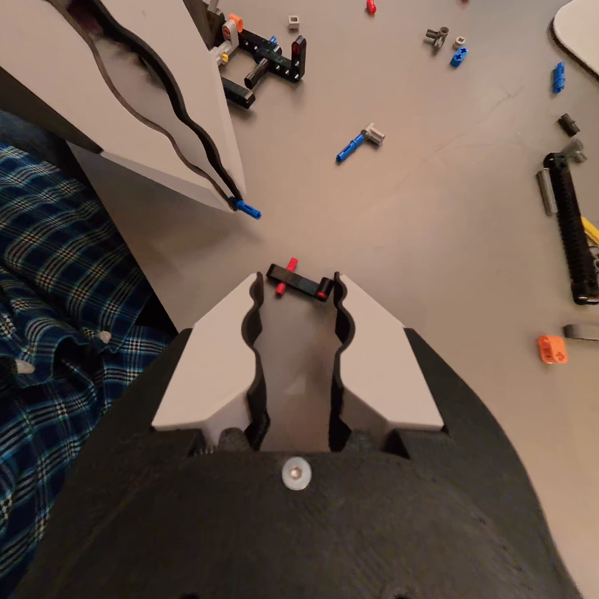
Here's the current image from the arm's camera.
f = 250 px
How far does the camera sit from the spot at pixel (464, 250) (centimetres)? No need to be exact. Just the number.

16

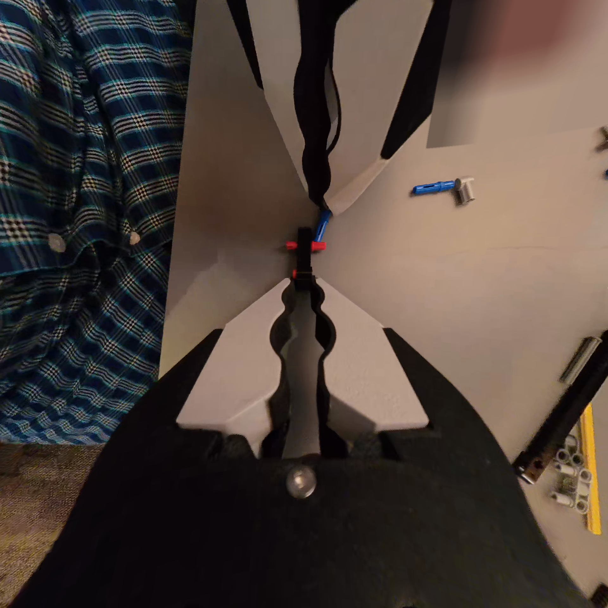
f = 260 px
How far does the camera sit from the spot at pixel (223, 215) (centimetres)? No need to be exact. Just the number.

16

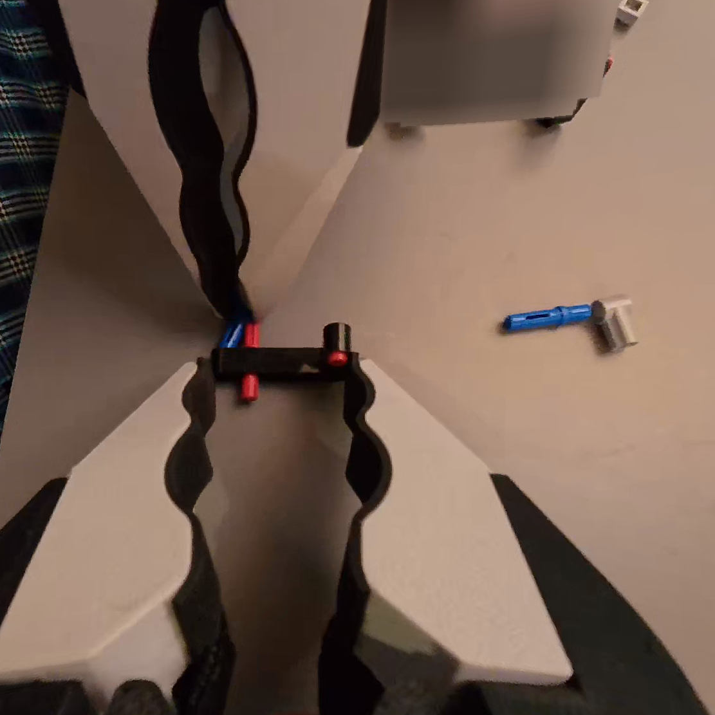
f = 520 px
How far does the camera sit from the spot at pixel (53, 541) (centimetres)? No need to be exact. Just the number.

7

